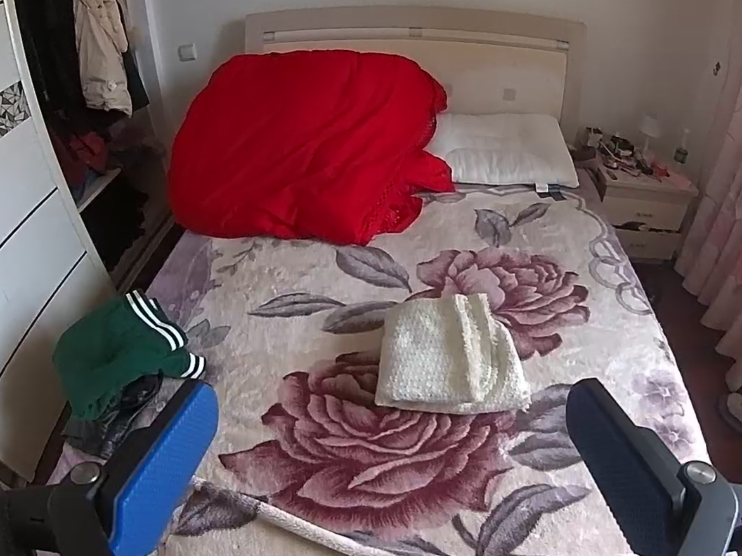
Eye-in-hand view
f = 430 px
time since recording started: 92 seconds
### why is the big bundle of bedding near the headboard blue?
it's not blue, it's red

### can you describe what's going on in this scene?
it's a bedroom seen from above the foot of a bed, with two gripper fingers reaching in at the bottom. the bed has a floral cover with bedding and folded clothes on it. there's an open wardrobe on the left, and a cluttered nightstand and a curtain on the right.

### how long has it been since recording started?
it's been 92 seconds since recording started.

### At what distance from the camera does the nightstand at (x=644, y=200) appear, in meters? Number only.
1.52

